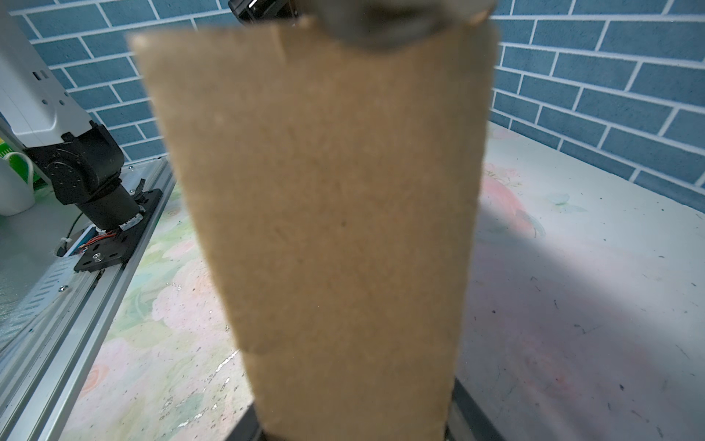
> Based on this photo, what's the distance between the point at column 179, row 291 and the point at column 79, row 205? (in millimetres) Tell me briefly.
About 231 millimeters.
> Taking 200 millimeters as the threshold, is the point at column 148, row 250 beyond it from the camera? Answer yes or no.
yes
> Which of the point at column 622, row 387 or the point at column 79, row 205 is the shorter distance from the camera? Tell me briefly.
Pretty sure it's the point at column 622, row 387.
> depth from camera for the point at column 159, row 293
(in millimetres) Tell me briefly.
321 millimeters from the camera.
> In this image, is the point at column 532, row 339 over 100 millimeters away from the camera? Answer yes or no.
yes
> Can you tell how far the point at column 126, row 146 is from the camera? (in millimetres) Tell me briefly.
I'd say 630 millimeters.
> Find the distance between the point at column 179, row 291 and the camera. (in millimetres) Tell me briefly.
It's 318 millimeters away.
> Give the 3D distance separating the point at column 622, row 387 and the point at column 126, row 146. (in millimetres) Tell me briefly.
Looks like 962 millimeters.
